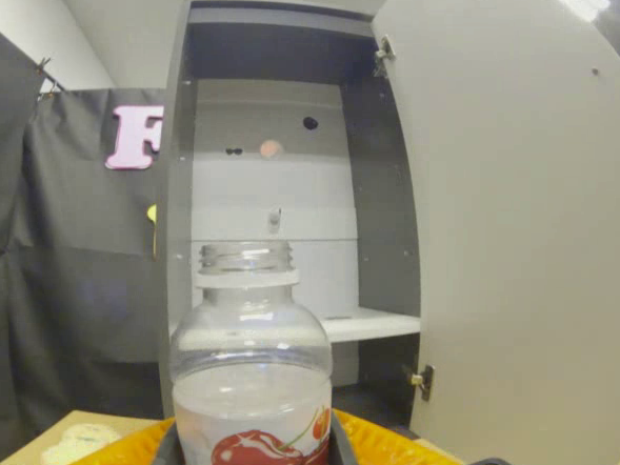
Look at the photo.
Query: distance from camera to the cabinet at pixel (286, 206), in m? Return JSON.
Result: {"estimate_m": 0.736}
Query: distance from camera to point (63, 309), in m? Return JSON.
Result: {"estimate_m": 0.828}
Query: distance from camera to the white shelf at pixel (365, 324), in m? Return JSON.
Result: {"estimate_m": 0.457}
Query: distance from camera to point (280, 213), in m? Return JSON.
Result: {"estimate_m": 0.729}
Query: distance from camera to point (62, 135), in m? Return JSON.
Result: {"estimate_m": 1.024}
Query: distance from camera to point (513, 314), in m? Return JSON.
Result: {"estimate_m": 0.303}
